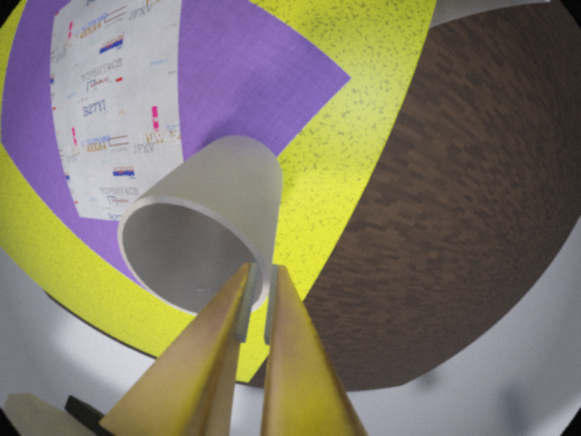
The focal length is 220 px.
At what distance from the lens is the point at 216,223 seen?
7.16 inches

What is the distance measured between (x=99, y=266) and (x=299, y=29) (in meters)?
0.434

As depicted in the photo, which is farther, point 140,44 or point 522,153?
point 522,153

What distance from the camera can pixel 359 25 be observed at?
0.360 feet

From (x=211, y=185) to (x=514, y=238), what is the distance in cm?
237.0

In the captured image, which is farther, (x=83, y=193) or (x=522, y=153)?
(x=522, y=153)

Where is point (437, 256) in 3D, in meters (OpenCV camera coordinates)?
(1.053, 0.277, 1.283)

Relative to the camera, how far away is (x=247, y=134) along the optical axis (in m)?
0.161

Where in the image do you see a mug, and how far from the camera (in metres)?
(195, 242), 0.153 metres

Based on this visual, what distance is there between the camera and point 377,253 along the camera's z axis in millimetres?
1263

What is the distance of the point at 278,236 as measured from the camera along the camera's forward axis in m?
0.214

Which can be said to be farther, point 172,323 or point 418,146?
point 418,146

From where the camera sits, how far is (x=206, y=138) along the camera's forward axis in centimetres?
16.2

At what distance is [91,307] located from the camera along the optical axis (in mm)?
373

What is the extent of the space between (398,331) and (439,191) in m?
1.649

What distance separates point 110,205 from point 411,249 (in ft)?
4.825

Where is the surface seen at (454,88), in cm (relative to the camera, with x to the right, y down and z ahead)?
(80.9, -63.9, 70.7)

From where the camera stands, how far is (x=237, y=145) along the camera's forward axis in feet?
0.442
